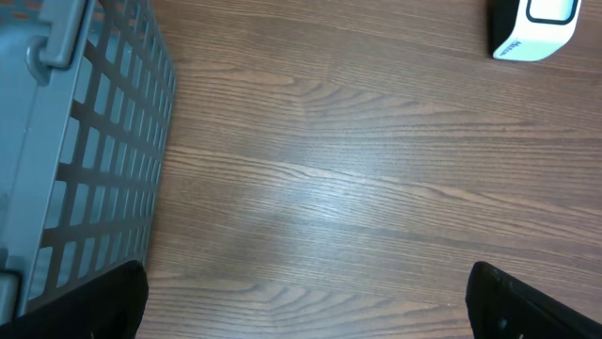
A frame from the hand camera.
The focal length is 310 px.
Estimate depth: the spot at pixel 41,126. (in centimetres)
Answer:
15.8 centimetres
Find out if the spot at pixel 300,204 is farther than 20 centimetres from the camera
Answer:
yes
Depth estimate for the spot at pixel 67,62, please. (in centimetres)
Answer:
16.2 centimetres
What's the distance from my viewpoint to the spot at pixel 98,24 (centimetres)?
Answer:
18.7 centimetres
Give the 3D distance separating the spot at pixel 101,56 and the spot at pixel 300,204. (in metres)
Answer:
0.283 metres
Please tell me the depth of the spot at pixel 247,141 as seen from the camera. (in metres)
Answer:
0.420 metres
